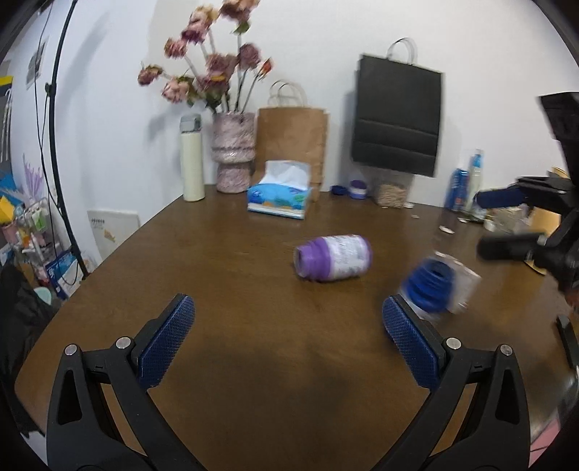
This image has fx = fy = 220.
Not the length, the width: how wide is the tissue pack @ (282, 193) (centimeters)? 12.7cm
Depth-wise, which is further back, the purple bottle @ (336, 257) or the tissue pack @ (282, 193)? the tissue pack
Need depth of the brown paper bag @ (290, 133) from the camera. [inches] 23.0in
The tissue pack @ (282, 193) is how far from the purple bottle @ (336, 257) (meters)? 0.251m
